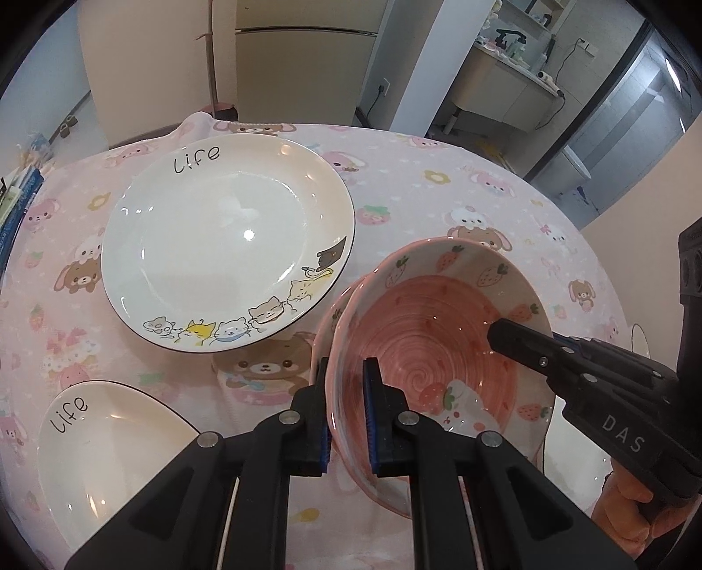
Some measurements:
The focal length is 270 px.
- Less than 0.63 m from the camera: is that where the point at [337, 156] is?
- yes
- Work out how far the point at [526, 216] is from the camera's viewpoint.
- 0.308 m
- Guess how far the point at [273, 96] is from the lens.
- 0.823 m
- Of the two, the point at [159, 409] and the point at [371, 492], which is closest to the camera?
- the point at [371, 492]
- The point at [413, 201] — depth?
- 0.257 m
